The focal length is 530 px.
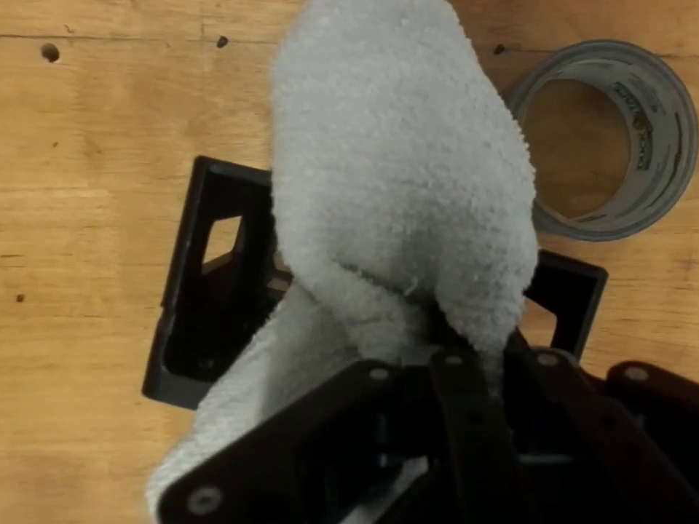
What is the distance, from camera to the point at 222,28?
0.283m

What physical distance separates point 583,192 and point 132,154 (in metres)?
0.247

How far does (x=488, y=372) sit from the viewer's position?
5.46 inches

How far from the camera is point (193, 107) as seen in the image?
0.950 feet

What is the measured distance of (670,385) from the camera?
0.112m

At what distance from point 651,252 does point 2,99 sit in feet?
1.190

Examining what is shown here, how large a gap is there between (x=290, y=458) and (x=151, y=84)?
252 millimetres

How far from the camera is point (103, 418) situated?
31.5cm

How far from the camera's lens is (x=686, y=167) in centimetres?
24.2

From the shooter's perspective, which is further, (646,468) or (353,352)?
(353,352)

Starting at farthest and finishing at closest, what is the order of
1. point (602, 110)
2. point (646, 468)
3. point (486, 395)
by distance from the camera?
point (602, 110), point (486, 395), point (646, 468)

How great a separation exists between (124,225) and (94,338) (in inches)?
2.67

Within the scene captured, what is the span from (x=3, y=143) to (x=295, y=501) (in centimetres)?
29.1

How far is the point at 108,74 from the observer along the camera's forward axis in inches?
11.34

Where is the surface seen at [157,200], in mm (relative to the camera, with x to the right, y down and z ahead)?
(-105, -34, 297)

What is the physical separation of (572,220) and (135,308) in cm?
24.1

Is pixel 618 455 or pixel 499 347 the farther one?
pixel 499 347

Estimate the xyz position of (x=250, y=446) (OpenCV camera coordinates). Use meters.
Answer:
(-0.018, 0.033, 0.097)

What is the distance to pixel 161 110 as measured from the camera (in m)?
0.290

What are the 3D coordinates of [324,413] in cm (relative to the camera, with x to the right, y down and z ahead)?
(-0.5, 3.0, 10.5)

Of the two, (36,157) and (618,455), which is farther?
(36,157)

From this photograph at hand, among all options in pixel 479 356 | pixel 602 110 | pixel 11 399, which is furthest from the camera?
pixel 11 399

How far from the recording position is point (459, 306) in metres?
0.135
